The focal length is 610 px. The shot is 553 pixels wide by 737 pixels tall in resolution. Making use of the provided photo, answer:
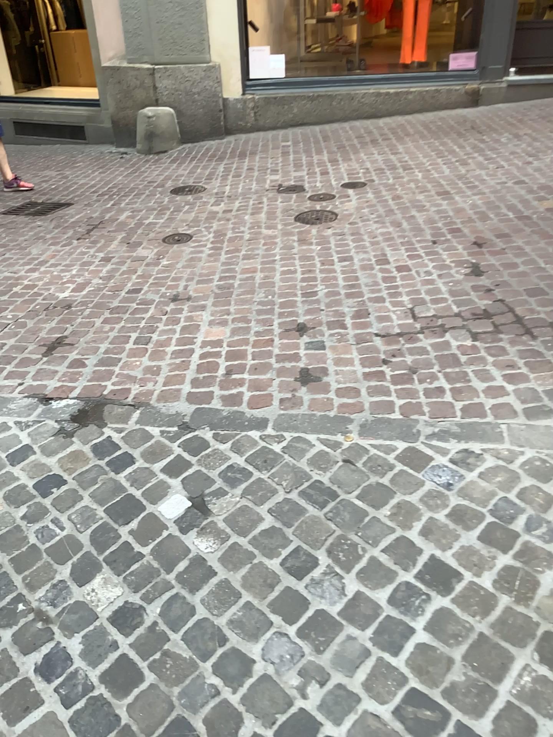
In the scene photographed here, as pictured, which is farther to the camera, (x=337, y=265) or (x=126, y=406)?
(x=337, y=265)

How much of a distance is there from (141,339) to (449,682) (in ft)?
6.26

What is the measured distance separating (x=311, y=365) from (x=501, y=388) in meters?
0.72

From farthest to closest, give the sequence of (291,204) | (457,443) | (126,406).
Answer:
(291,204) > (126,406) > (457,443)

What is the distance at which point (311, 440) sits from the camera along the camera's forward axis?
6.74ft

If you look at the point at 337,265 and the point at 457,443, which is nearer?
the point at 457,443

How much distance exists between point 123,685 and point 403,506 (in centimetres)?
87

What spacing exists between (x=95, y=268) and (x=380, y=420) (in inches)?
87.9

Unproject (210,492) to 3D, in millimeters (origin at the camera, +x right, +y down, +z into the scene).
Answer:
(-203, 411, 1901)

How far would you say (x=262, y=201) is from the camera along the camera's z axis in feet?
14.8

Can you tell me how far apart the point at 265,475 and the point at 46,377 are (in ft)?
3.76

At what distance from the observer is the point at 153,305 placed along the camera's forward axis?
3.09 meters

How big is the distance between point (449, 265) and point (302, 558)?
2049mm

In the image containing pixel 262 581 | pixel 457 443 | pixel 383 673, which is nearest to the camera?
pixel 383 673

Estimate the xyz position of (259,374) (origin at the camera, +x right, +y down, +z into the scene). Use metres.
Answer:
(-0.06, 0.05, 2.44)

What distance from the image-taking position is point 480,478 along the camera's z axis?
184 cm

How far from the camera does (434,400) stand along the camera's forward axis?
219 centimetres

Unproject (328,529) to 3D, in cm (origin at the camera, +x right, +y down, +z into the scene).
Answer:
(15, 48, 174)

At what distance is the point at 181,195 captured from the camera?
490 cm

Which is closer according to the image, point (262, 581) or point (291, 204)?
point (262, 581)

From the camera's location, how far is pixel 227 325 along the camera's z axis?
2.83m

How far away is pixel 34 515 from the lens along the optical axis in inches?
74.3

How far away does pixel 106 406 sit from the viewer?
234 centimetres
